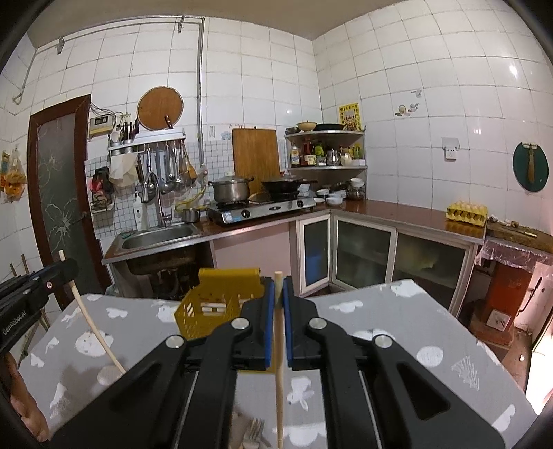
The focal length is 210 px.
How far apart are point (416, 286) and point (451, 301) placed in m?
0.770

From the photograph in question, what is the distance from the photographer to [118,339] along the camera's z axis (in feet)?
1.094

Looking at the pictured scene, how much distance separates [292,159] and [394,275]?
1351 mm

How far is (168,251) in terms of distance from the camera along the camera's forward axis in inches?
41.53

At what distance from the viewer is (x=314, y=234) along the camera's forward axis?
1526 millimetres

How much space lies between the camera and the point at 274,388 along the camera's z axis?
26.6 centimetres

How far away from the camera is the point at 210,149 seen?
1551 millimetres

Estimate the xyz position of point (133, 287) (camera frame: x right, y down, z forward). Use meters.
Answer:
(-0.946, 0.400, 1.127)

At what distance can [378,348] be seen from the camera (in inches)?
2.41

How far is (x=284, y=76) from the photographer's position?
1774mm

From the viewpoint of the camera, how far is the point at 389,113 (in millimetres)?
1464

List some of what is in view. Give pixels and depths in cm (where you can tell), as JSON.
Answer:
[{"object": "grey patterned tablecloth", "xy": [397, 321], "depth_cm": 37.4}, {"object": "fork", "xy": [254, 433]}]

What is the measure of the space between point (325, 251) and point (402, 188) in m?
0.861

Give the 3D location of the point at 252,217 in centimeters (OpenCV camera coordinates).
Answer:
(-14.8, -5.8, 128.8)

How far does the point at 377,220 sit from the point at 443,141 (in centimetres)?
87.1

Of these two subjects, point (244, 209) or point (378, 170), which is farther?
point (378, 170)

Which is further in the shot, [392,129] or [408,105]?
[392,129]

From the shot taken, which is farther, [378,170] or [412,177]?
[378,170]
